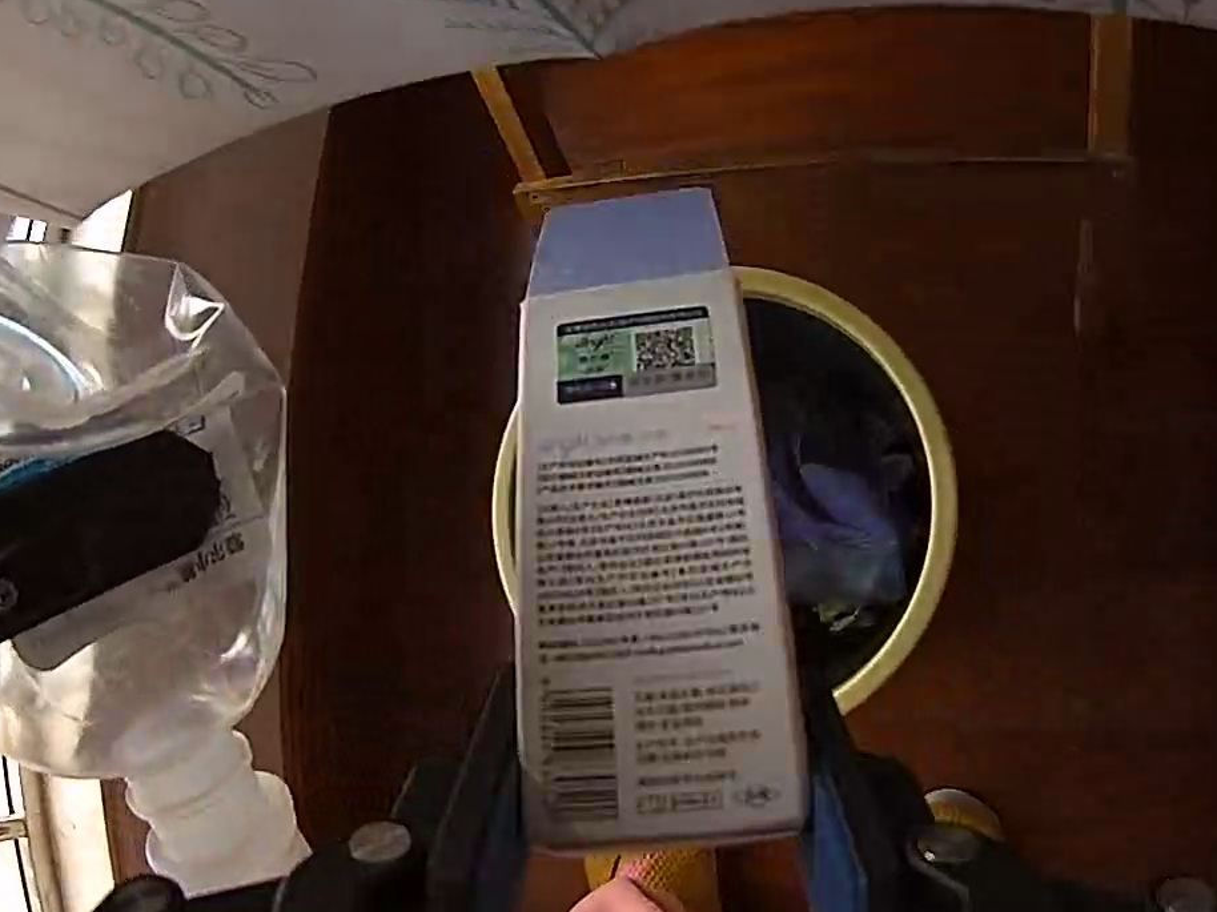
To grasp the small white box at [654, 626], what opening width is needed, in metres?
0.035 m.
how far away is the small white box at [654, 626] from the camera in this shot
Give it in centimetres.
10.3 cm.
